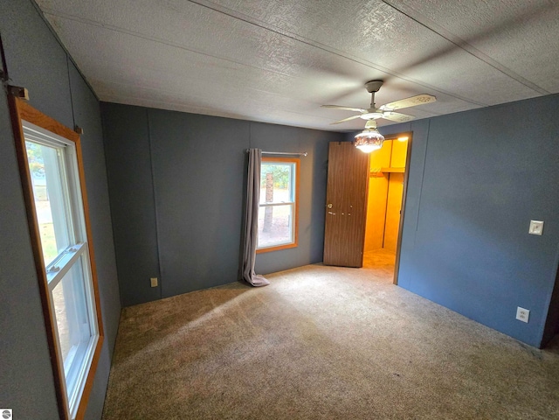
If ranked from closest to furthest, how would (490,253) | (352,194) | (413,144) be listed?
(490,253)
(413,144)
(352,194)

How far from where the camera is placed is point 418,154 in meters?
3.10

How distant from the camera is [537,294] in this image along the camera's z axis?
221 centimetres

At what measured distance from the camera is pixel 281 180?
3826 millimetres

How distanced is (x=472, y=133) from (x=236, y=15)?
2738 millimetres

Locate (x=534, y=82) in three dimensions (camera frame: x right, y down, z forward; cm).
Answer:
(196, -98, 182)

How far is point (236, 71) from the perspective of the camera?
1.71 m

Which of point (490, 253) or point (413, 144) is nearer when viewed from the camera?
point (490, 253)

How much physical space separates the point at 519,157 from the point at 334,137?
2.43 m

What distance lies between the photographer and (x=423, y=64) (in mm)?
1538

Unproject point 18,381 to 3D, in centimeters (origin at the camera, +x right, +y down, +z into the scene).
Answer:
(-78, 51, 71)

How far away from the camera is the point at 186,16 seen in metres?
1.12

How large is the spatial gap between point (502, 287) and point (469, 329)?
551mm

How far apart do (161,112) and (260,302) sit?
255cm

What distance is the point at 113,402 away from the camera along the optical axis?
165 cm

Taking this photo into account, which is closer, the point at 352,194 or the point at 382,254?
the point at 352,194

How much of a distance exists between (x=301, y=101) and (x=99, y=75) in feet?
5.55

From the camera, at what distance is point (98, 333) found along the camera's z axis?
1.69 metres

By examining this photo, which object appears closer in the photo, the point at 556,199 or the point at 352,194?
the point at 556,199

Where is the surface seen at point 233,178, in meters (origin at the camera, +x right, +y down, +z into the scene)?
(-0.64, -0.44, 3.27)

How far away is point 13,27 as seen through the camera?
86 centimetres

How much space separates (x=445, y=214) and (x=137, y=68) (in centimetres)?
342

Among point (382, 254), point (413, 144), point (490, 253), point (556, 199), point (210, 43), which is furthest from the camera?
point (382, 254)
